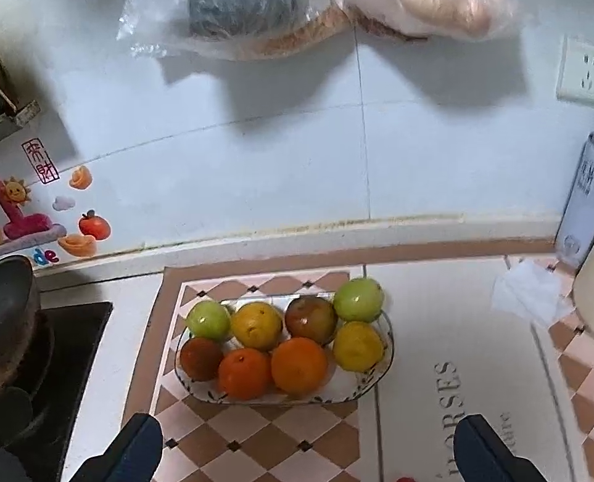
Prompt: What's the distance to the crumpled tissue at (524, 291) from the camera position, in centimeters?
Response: 47.3

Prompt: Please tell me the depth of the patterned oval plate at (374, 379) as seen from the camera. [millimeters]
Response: 402

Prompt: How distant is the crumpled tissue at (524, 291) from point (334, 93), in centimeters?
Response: 37.2

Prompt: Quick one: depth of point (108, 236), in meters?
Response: 0.607

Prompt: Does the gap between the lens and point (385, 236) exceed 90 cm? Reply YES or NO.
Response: NO

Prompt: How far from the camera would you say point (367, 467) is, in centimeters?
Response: 35.1

